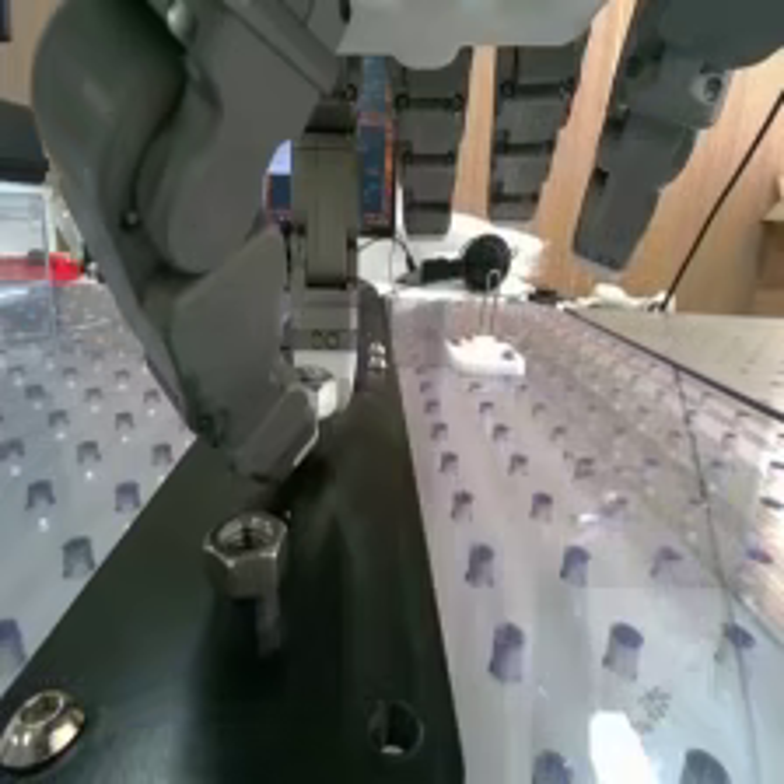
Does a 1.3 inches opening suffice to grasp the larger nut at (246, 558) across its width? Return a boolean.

true

